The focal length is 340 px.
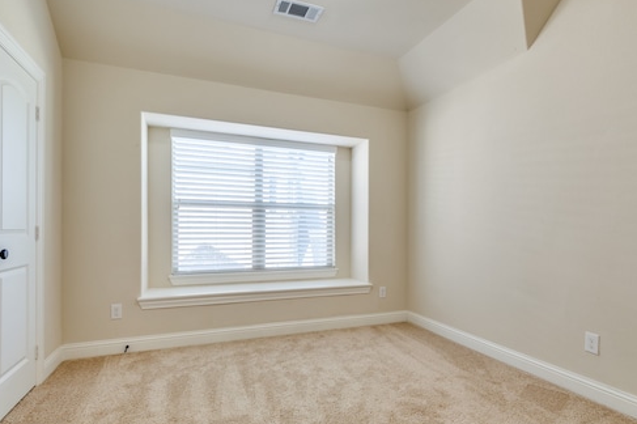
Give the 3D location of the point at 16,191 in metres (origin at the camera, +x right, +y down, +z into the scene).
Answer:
(-1.73, -0.11, 2.02)

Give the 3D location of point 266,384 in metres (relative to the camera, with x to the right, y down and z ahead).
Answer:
(-0.35, 1.16, 2.24)

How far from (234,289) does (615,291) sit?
285 cm

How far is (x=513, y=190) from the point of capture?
2585mm

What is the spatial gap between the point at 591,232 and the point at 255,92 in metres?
2.85

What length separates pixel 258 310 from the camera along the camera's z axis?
3194mm

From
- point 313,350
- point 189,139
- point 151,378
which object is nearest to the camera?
point 151,378

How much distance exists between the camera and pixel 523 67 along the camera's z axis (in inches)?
99.3

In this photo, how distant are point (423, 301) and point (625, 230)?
1932 mm

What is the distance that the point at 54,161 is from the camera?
2563 millimetres

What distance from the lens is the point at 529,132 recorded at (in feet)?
8.10

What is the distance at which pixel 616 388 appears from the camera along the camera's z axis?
1.88m

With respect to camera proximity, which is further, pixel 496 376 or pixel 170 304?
pixel 170 304

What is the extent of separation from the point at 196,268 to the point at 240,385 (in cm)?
152

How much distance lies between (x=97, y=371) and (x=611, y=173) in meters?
3.62

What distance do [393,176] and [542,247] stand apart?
174 centimetres

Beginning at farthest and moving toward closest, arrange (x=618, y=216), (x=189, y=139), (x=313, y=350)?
(x=189, y=139) > (x=313, y=350) > (x=618, y=216)

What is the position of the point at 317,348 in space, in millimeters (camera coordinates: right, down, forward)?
(-6, 1185, 2885)

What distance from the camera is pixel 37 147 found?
7.49ft

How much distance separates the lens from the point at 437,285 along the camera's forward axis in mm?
3327

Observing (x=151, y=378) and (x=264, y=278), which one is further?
(x=264, y=278)

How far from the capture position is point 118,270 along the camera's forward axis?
2808 mm
